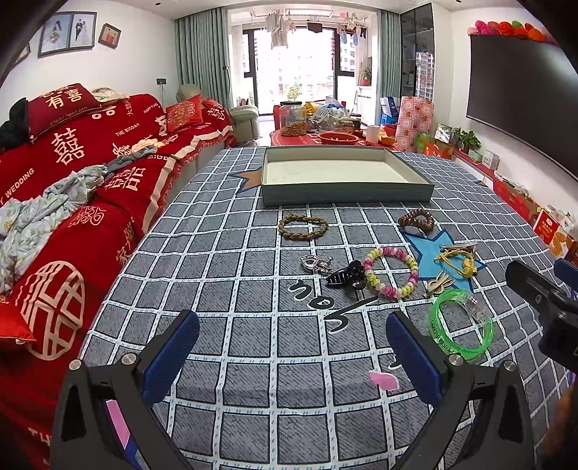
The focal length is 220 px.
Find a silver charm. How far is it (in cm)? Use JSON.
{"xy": [314, 263], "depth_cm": 23.0}
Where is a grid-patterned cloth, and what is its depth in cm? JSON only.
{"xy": [267, 389], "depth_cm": 13.7}
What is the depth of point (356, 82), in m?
3.610
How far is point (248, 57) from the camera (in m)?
3.296
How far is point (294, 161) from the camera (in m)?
0.474
